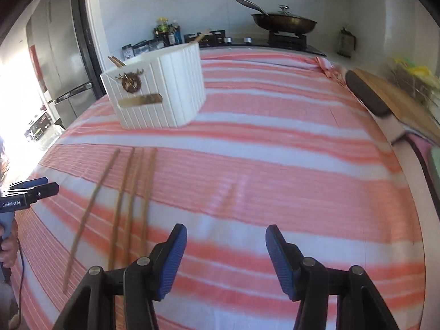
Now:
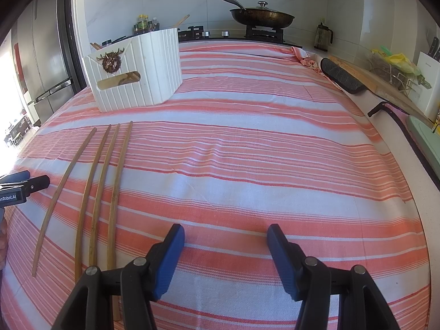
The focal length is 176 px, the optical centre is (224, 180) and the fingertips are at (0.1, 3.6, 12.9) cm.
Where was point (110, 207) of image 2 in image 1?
[140, 241]
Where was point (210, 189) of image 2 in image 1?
[232, 233]
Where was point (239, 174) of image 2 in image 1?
[261, 217]
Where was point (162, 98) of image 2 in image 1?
[186, 119]
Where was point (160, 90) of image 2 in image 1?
[183, 111]
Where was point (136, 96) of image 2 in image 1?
[159, 117]
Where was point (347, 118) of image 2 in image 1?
[370, 149]
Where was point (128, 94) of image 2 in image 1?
[151, 115]
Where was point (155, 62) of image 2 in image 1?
[177, 84]
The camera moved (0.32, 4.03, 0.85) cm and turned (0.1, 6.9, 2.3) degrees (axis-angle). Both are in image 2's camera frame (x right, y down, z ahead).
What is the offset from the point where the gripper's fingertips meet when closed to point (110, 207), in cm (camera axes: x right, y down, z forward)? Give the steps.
Same point in image 1: (140, 241)
Lens distortion: too large to triangulate
Depth by eye ~ 13.3 cm
Right of the camera ~ -10.3 cm
Down from the camera ~ 2.4 cm
Offset = (right, down, depth) - fingertips = (-10.3, 2.4, 13.3) - (0.1, 3.6, 12.9) = (-10.4, -1.2, 0.4) cm
Would closing now pinch that exact spot? no
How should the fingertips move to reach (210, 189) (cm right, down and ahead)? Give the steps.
Same point in image 1: (232, 233)
Lens distortion: small
Without the rotation = (232, 233) rotated by (-0.1, -6.9, -2.3) degrees = (213, 233)
Parallax in y = 233 - 189 = 44 px
Pixels from centre = 233 - 180 = 53 px
Depth = (focal length * move down - pixels from centre * move ahead) / parallax = (176 * 4.03 - 53 * 0.85) / 44 = (709.28 - 45.05) / 44 = 664.23 / 44 = 15.1 cm
Right of the camera = (x - centre x) * depth / focal length = (210 - 224) * 15.1 / 176 = -1.2 cm
Down from the camera = (y - centre y) * depth / focal length = (189 - 180) * 15.1 / 176 = 0.8 cm
Offset = (right, down, depth) - fingertips = (-1.2, 0.8, 15.1) - (0.1, 3.6, 12.9) = (-1.3, -2.8, 2.2) cm
Would closing now pinch that exact spot? no
